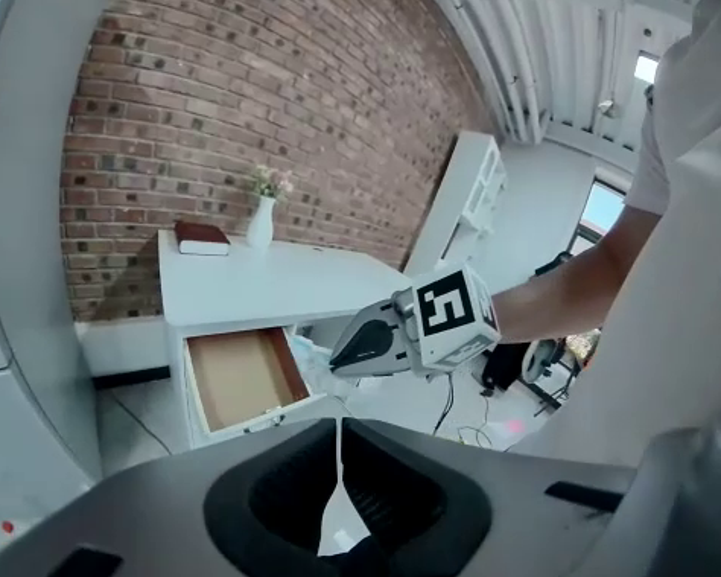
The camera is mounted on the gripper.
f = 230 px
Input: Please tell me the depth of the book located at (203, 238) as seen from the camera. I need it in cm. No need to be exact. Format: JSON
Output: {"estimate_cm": 77}
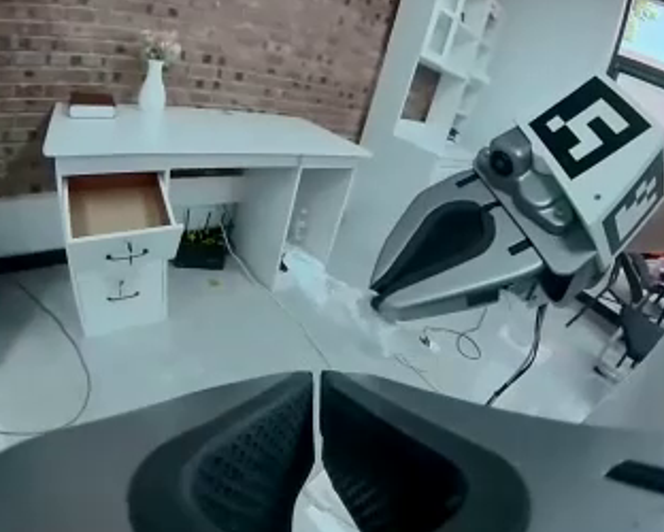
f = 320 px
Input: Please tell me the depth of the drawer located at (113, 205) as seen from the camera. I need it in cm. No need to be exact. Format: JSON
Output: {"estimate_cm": 106}
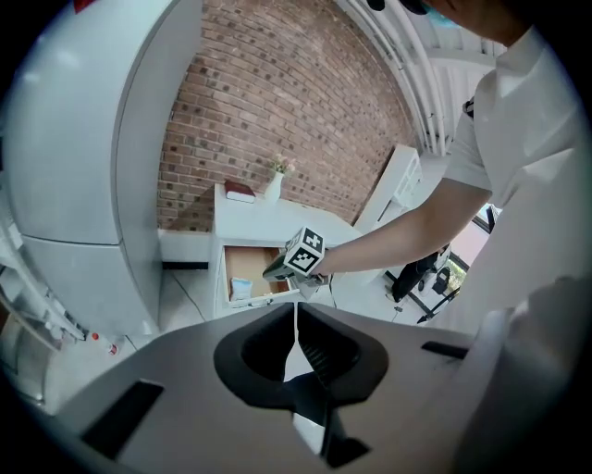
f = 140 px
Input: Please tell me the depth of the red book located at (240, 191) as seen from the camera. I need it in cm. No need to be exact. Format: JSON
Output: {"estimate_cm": 87}
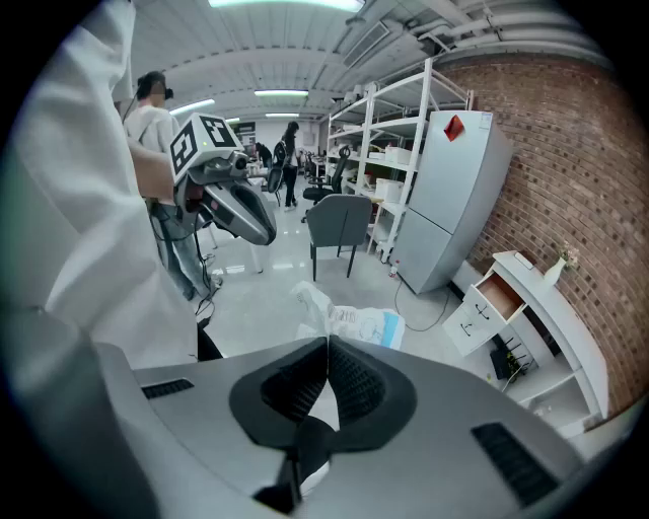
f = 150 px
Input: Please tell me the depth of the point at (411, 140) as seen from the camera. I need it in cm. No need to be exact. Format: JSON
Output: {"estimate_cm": 204}
